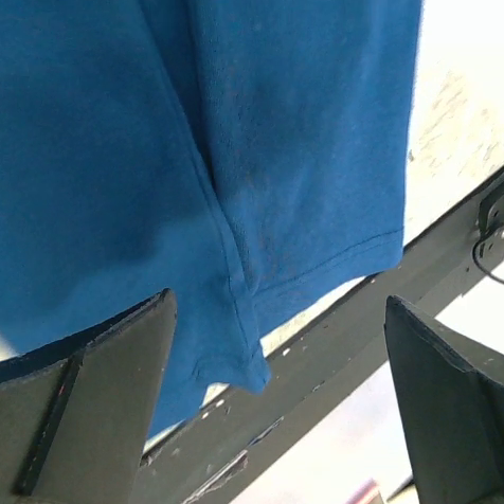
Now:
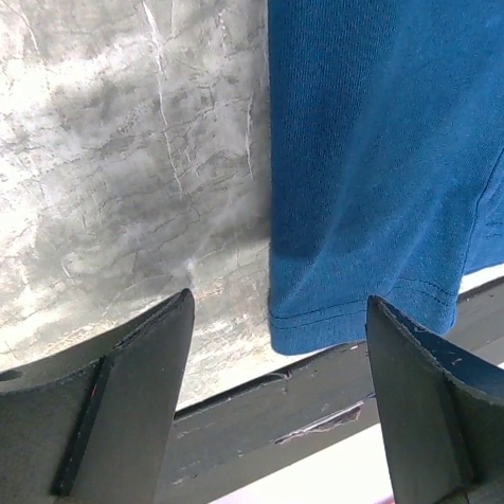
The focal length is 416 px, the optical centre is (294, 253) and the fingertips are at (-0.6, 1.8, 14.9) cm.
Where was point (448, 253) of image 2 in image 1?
[226, 331]
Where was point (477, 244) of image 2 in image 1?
[252, 314]
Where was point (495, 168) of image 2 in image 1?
[226, 261]
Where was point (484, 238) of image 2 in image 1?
[268, 300]
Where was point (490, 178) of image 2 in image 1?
[228, 268]
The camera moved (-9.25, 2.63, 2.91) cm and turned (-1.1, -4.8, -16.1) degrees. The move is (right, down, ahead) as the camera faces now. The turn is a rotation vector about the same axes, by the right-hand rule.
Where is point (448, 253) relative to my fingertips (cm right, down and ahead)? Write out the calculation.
Match in image 1: (226, 331)
Lens distortion: small
Corrected for the turn = (226, 331) rotated by (1.1, 4.8, 16.1) degrees = (244, 305)
Shift in x = 244 − 448 = -204 px
Pixels from centre = 244 − 294 = -50 px
Depth = (focal length × move right − pixels from centre × move ahead) / shift = (416 × (-9.25) − (-50) × 2.91) / (-204) = (-3848 − (-145.5)) / (-204) = -3702.5 / (-204) = 18.1 cm
Right of the camera = (x − centre x) × depth / focal length = (448 − 294) × 18.1 / 416 = 6.7 cm
Down from the camera = (y − centre y) × depth / focal length = (253 − 253) × 18.1 / 416 = 0.0 cm
From the fingertips = (right, down, depth) − fingertips = (6.7, 0.0, 18.1) − (-0.6, 1.8, 14.9) = (7.3, -1.8, 3.2) cm
Would closing now pinch that exact spot? no
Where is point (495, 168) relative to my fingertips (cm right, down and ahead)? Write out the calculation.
Match in image 1: (226, 261)
Lens distortion: small
Corrected for the turn = (226, 261) rotated by (1.1, 4.8, 16.1) degrees = (262, 239)
Shift in x = 262 − 495 = -233 px
Pixels from centre = 262 − 294 = -32 px
Depth = (focal length × move right − pixels from centre × move ahead) / shift = (416 × (-9.25) − (-32) × 2.91) / (-233) = (-3848 − (-93.12)) / (-233) = -3754.88 / (-233) = 16.1 cm
Right of the camera = (x − centre x) × depth / focal length = (495 − 294) × 16.1 / 416 = 7.8 cm
Down from the camera = (y − centre y) × depth / focal length = (168 − 253) × 16.1 / 416 = -3.3 cm
From the fingertips = (right, down, depth) − fingertips = (7.8, -3.3, 16.1) − (-0.6, 1.8, 14.9) = (8.4, -5.1, 1.2) cm
Would closing now pinch that exact spot? no
